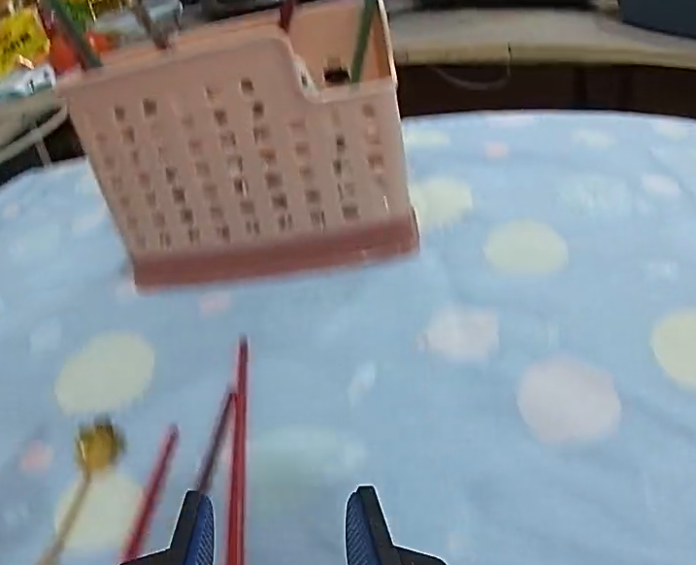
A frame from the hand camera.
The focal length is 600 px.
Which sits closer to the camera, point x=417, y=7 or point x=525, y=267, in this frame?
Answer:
Point x=525, y=267.
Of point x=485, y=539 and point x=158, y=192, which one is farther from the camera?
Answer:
Point x=158, y=192.
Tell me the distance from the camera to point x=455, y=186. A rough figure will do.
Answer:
42 cm.
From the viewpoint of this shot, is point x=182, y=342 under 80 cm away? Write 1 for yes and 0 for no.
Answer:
1
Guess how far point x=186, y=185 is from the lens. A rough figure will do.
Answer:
33 cm.
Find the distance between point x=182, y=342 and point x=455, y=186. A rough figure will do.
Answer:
22 cm.
